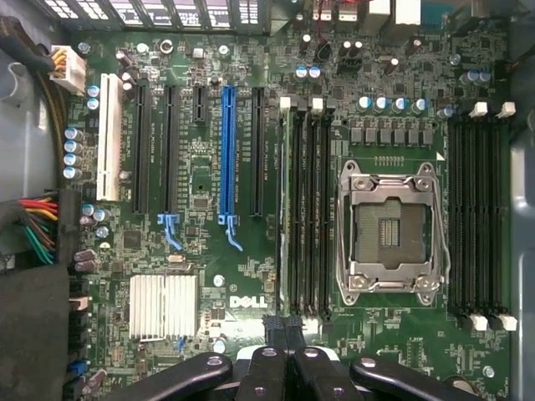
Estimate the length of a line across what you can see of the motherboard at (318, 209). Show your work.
Actual span ~ 30.2 cm
Edges: (83, 208), (507, 210)
Span in pixels = sqrt((507 - 83)**2 + (210 - 208)**2) = 424 px
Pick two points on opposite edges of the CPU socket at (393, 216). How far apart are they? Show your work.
Actual span ~ 8.3 cm
Edges: (393, 175), (393, 291)
Span in pixels = 291 - 175 = 116 px
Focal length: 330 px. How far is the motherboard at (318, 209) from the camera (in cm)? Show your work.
Distance = focal length * actual span / span in pixels = 330 * 30.2 / 424 = 23.5 cm
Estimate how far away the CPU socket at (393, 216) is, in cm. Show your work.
Distance = focal length * actual span / span in pixels = 330 * 8.3 / 116 = 23.6 cm
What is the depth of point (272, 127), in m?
0.236
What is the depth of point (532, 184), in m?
0.227
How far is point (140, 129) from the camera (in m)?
0.229
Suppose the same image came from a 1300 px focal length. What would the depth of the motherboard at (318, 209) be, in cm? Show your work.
Distance = focal length * actual span / span in pixels = 1300 * 30.2 / 424 = 92.6 cm
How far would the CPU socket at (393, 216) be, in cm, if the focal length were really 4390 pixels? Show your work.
Distance = focal length * actual span / span in pixels = 4390 * 8.3 / 116 = 314.1 cm
